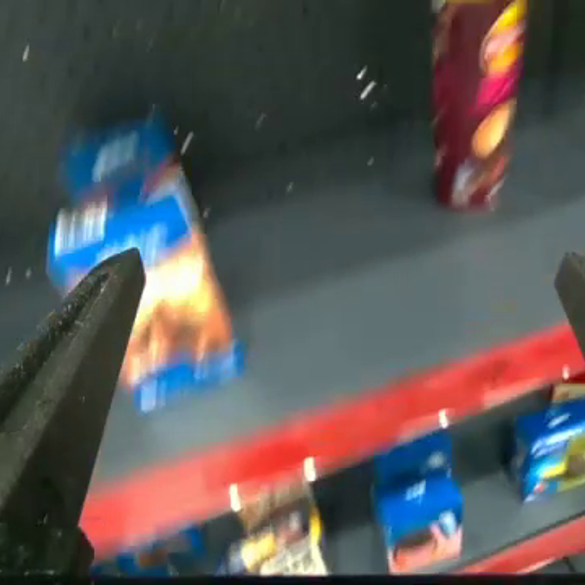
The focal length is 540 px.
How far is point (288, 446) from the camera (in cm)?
34.8
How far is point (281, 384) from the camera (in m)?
0.38
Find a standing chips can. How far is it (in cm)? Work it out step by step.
Position in the image: (480, 98)
Endpoints: (433, 105), (515, 105)
Apparent span = 515 - 433 = 82 px
Real span ≈ 6.6 cm
Distance from the camera = focal length · real span / apparent span = 540 · 6.6 / 82 = 43.5 cm
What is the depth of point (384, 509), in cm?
58.3
